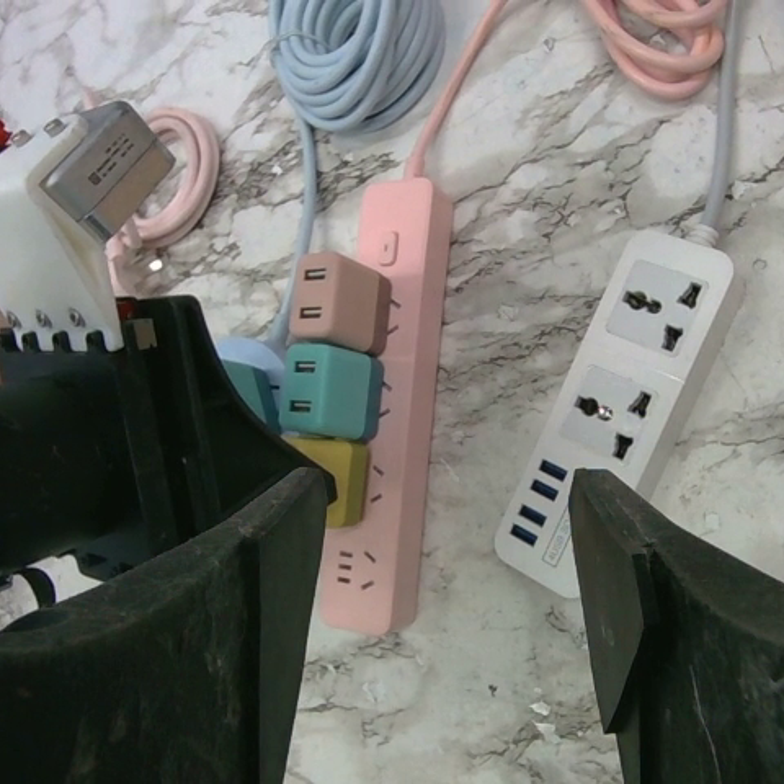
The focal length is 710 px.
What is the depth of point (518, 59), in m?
0.379
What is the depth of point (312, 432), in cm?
31.6
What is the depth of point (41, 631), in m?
0.068
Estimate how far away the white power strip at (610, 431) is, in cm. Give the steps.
Real size ≈ 15.6 cm
Edges: (540, 581), (697, 246)
Size in pixels = √((697 − 540)² + (581 − 246)²) = 370 px
Distance from the camera = focal length × real size / size in pixels = 710 × 15.6 / 370 = 29.9 cm
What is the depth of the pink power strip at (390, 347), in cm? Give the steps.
Real size ≈ 22.8 cm
Edges: (365, 632), (406, 180)
Size in pixels = √((406 − 365)² + (632 − 180)²) = 454 px
Distance from the camera = focal length × real size / size in pixels = 710 × 22.8 / 454 = 35.7 cm
